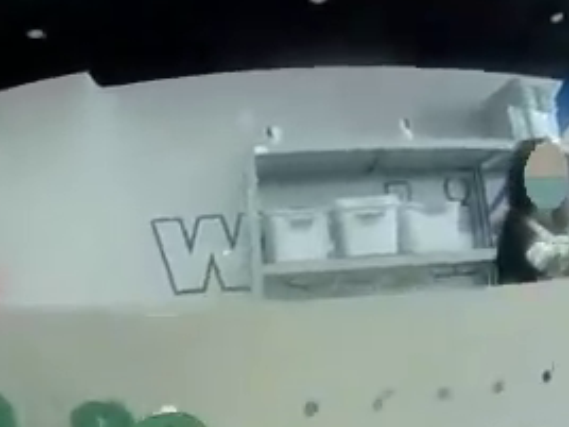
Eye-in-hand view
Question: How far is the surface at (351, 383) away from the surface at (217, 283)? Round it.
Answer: 2.52 m

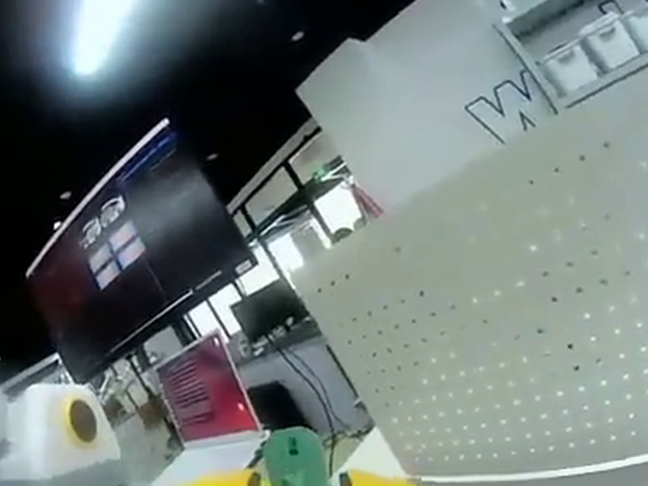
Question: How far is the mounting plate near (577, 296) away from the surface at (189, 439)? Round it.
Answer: 0.92 m

